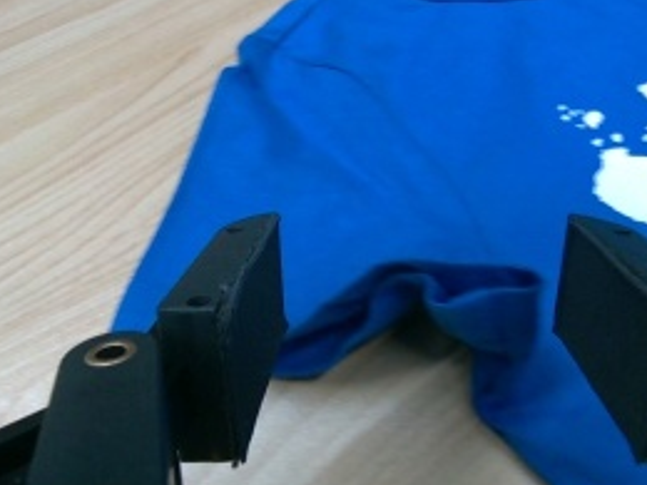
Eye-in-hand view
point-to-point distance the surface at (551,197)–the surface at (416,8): 105 mm.
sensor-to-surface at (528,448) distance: 121 mm.
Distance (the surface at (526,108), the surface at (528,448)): 114 mm.
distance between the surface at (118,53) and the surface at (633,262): 213 mm.
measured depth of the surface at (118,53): 228 mm.
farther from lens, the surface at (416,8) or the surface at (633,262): The surface at (416,8).
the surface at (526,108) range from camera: 180 mm.
